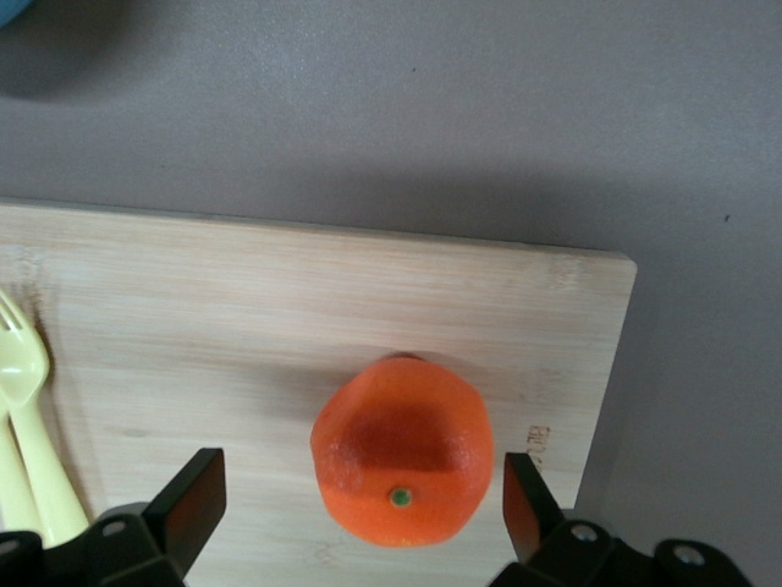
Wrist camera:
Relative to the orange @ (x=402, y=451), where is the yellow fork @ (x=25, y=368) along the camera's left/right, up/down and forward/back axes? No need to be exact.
Left by 17 centimeters / up by 2 centimeters / forward by 4 centimeters.
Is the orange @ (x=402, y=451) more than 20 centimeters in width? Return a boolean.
False
